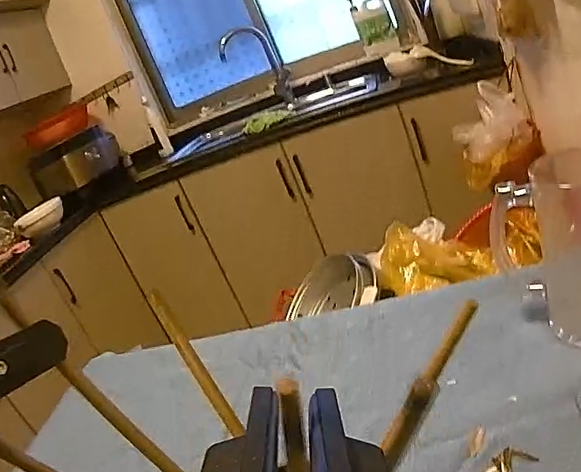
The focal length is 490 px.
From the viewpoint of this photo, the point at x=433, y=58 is 132 cm away.
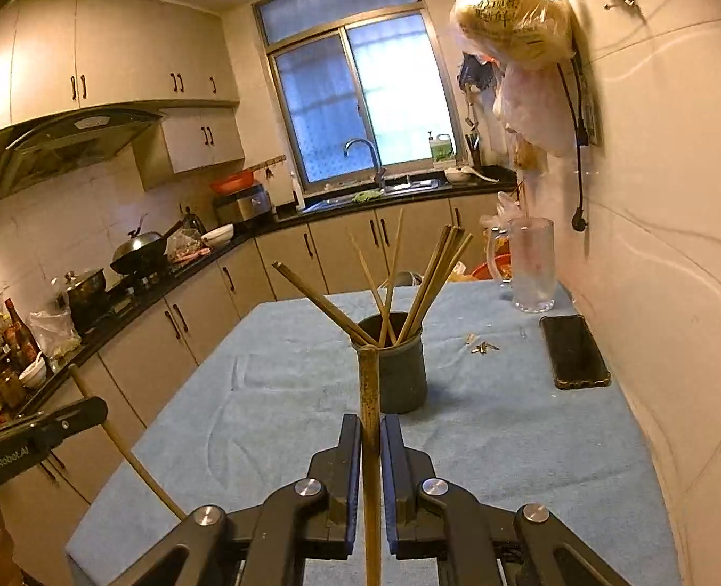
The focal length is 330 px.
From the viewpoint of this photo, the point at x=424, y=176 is 191 cm away.
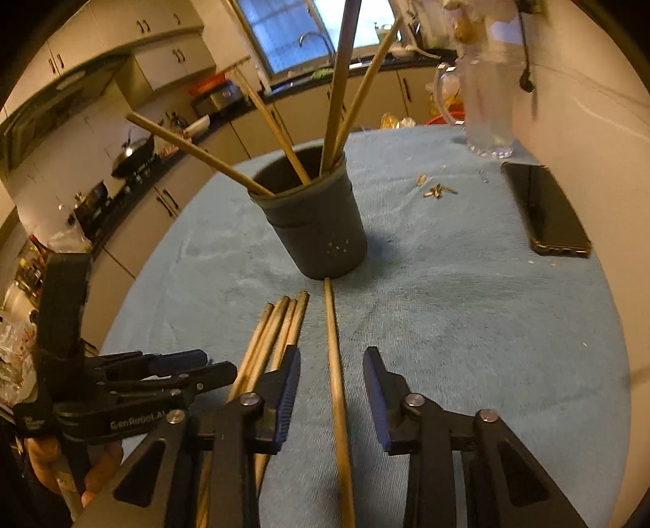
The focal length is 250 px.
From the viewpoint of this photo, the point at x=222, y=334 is 23 cm away.
